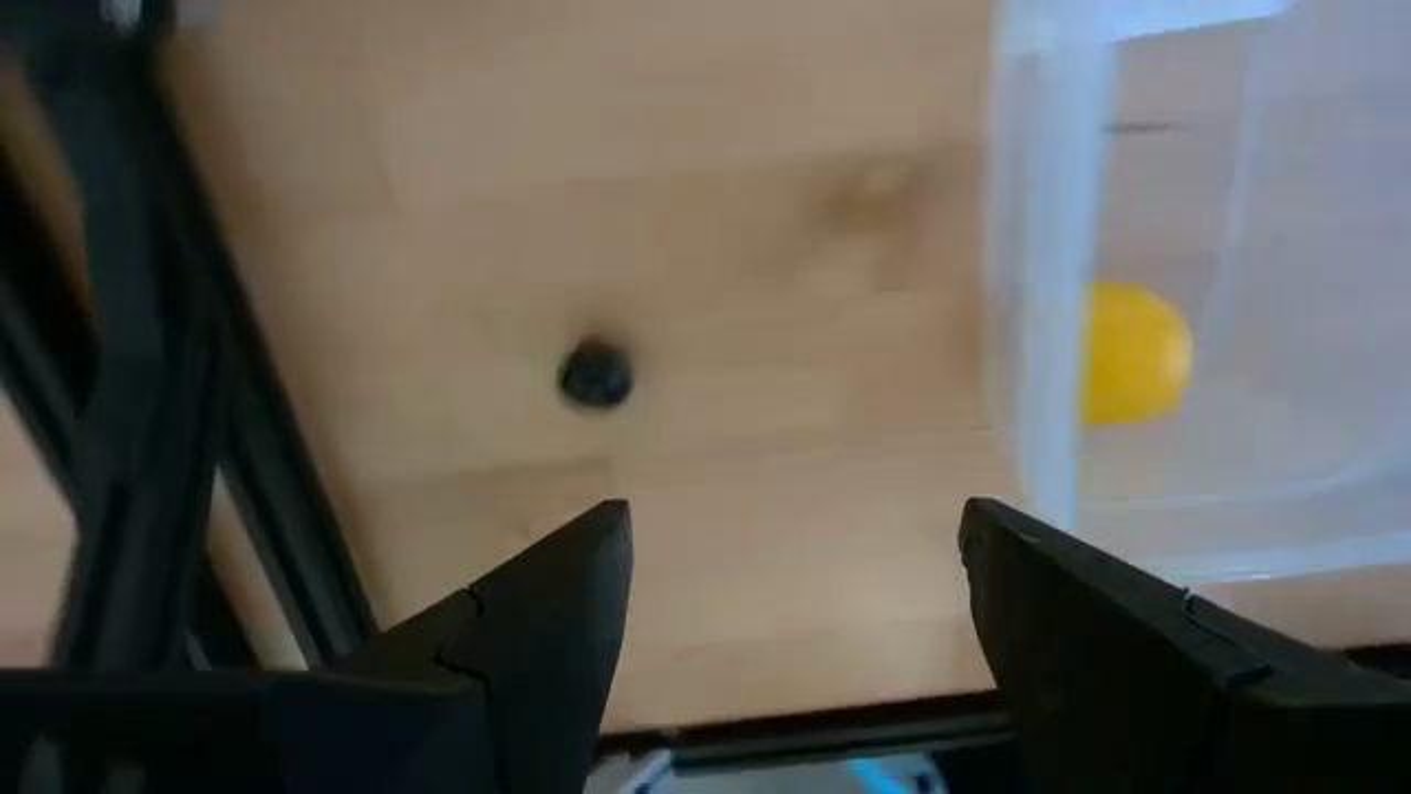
(1) I want to know how far the black frame rail at pixel column 210, row 473 is from the camera. In inches, please.
Solution: 8.3 in from the camera.
(2) Along the viewing direction, how far away is the dark berry at pixel column 591, row 373 (inches)?
Solution: About 9.1 in from the camera.
(3) Would you mind estimating how wide the dark berry at pixel column 591, row 373 is (inches)?
Solution: Just about 1.0 in.
(4) how far the black frame rail at pixel column 210, row 473 from the dark berry at pixel column 591, row 373
In inches, please.
Solution: 4.6 in or so.
